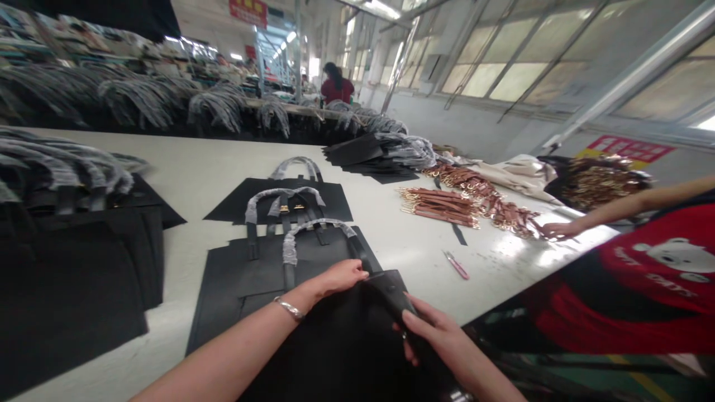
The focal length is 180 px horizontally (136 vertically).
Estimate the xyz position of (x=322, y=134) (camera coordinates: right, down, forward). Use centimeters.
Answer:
(-35.3, -87.1, 167.2)

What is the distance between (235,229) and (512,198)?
137.5 cm

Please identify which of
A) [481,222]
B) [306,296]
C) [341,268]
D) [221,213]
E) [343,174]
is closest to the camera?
[306,296]

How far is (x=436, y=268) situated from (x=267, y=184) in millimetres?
644

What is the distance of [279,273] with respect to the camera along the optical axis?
1.201 feet

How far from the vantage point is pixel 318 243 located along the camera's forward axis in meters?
0.457

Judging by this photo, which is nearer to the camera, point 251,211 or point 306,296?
point 306,296

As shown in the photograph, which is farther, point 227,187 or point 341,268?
point 227,187

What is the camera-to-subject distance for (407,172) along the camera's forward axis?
97.4 centimetres

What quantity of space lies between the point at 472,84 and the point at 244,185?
418.0 cm

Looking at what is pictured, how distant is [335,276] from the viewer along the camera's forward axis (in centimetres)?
30.0

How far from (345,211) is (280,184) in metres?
0.284

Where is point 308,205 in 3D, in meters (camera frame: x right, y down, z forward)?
(-0.160, 0.009, 0.558)

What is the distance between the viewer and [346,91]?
2.621 meters

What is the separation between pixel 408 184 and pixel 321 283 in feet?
2.396

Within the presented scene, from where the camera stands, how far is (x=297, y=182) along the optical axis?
27.02 inches

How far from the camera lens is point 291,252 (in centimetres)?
40.5

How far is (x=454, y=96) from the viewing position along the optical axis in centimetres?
336.2

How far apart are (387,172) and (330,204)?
46.5 cm

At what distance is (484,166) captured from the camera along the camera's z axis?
1184 mm

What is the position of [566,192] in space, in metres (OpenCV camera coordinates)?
(1.670, -0.119, 1.415)

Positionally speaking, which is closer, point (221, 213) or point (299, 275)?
point (299, 275)

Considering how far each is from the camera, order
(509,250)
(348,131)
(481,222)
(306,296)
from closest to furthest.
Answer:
(306,296), (509,250), (481,222), (348,131)
